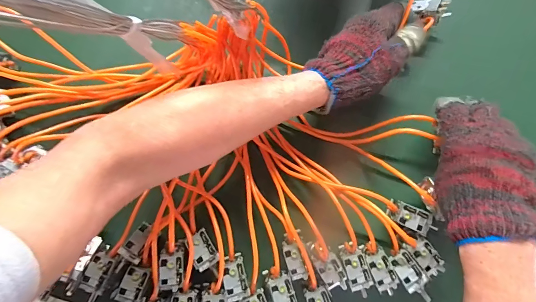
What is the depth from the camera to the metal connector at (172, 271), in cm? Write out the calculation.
Edges: (175, 251), (174, 291)
Real span parallel to the image plane ≈ 4.2 cm
Span in the image = sqrt((175 - 174)^2 + (291 - 251)^2) = 40 px
Focal length ≈ 310 px
Depth = focal length * real span / span in the image = 310 * 4.2 / 40 = 32.5 cm
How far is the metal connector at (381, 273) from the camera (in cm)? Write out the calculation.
Edges: (372, 253), (391, 295)
Real span parallel to the image plane ≈ 4.9 cm
Span in the image = sqrt((391 - 372)^2 + (295 - 253)^2) = 46 px
Depth = focal length * real span / span in the image = 310 * 4.9 / 46 = 33.0 cm
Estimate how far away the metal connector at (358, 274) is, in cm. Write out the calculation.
Edges: (346, 249), (363, 297)
Real span parallel to the image plane ≈ 5.5 cm
Span in the image = sqrt((363 - 346)^2 + (297 - 249)^2) = 51 px
Depth = focal length * real span / span in the image = 310 * 5.5 / 51 = 33.4 cm
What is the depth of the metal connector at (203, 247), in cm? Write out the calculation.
Edges: (202, 228), (202, 272)
Real span parallel to the image plane ≈ 4.8 cm
Span in the image = 272 - 228 = 44 px
Depth = focal length * real span / span in the image = 310 * 4.8 / 44 = 33.8 cm
